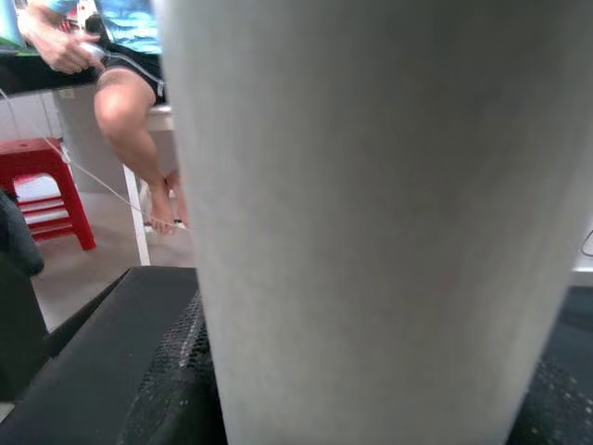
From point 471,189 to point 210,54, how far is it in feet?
0.119

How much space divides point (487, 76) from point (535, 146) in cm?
1.1

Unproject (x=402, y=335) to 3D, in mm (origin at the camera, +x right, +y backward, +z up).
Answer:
(15, -54, -16)

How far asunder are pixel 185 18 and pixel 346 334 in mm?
47

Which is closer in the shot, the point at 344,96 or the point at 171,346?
the point at 344,96

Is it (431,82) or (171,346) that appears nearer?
(431,82)

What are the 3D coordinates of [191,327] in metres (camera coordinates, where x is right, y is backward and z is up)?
(-0.018, -0.068, -0.019)

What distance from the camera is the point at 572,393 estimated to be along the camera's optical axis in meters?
0.065

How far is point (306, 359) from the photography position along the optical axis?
0.058 m

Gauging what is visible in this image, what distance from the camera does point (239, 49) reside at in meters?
0.046

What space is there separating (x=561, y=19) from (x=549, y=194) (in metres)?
0.020

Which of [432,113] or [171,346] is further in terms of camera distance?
[171,346]

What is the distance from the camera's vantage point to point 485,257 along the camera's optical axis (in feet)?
0.164

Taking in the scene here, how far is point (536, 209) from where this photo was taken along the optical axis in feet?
0.160

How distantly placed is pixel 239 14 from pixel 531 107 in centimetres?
3.6

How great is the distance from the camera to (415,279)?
0.166 feet

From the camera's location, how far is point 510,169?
47 millimetres

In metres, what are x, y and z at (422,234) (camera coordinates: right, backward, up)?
(0.016, -0.049, -0.002)

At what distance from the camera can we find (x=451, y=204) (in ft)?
0.156

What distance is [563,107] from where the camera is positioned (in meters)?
0.045
